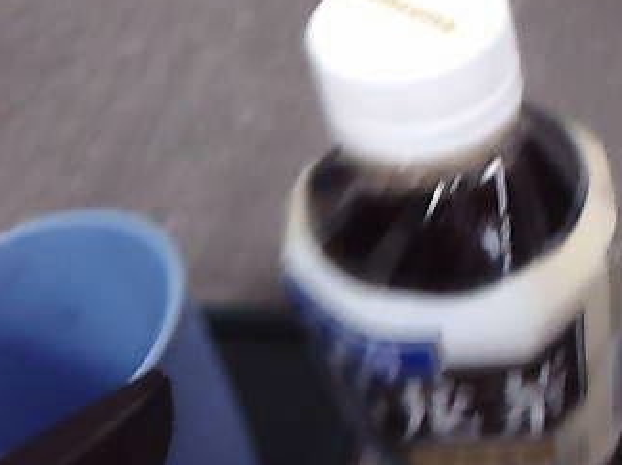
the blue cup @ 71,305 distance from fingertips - 7 in
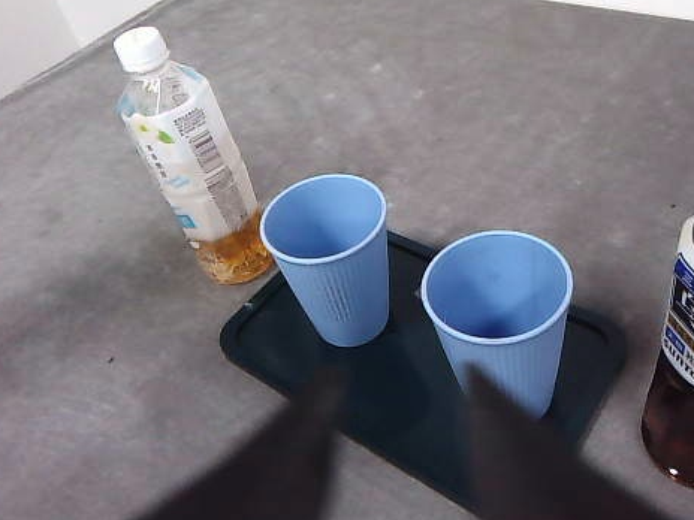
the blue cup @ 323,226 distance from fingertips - 14 in
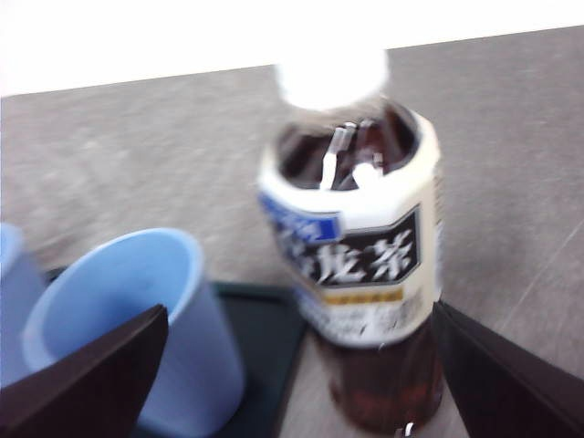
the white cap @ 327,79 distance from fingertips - 3 in
